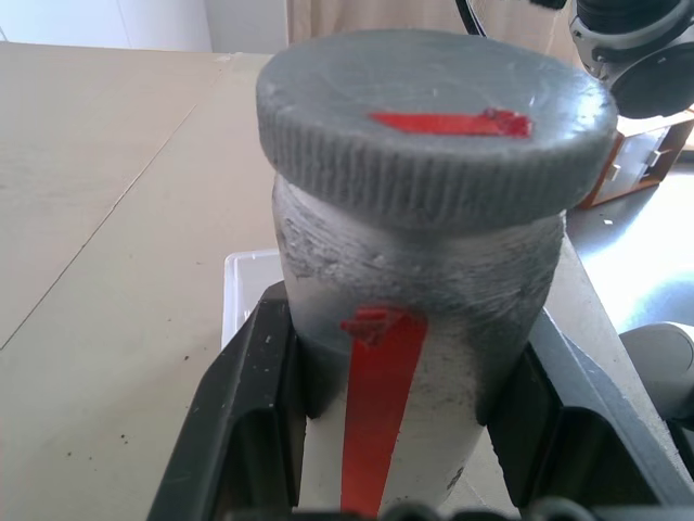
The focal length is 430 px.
As far as I can tell, pixel (x=31, y=478) is 20.5 cm from the camera.
Seen from the camera, pixel (x=377, y=453) lies at a depth of 7.4 cm.
Comparing pixel (x=397, y=459) with pixel (x=102, y=189), the nearer to the camera is pixel (x=397, y=459).
Measured point to point, pixel (x=102, y=189) and pixel (x=377, y=453) are 40.1 cm apart.
Looking at pixel (x=328, y=308) and pixel (x=43, y=218), the one further back is pixel (x=43, y=218).
The estimated depth of pixel (x=140, y=379) from the camera is 24.6 cm.
